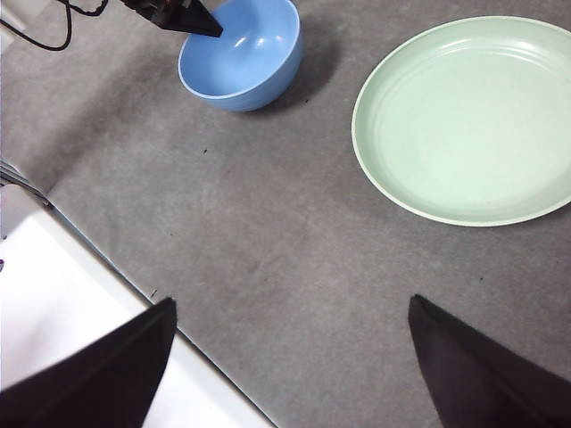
Query: Please indicate whether the blue bowl seen at 239,53 is to the right or left of the gripper jaws in the image.
A) right
B) left
Result: B
Query: if the gripper shifts left, is it moving away from the green plate seen at 464,117?
A) Yes
B) No
Result: A
Query: Which vertical direction, in this photo, should the gripper move to put distance between itself and the green plate seen at 464,117?
A) down
B) up
Result: A
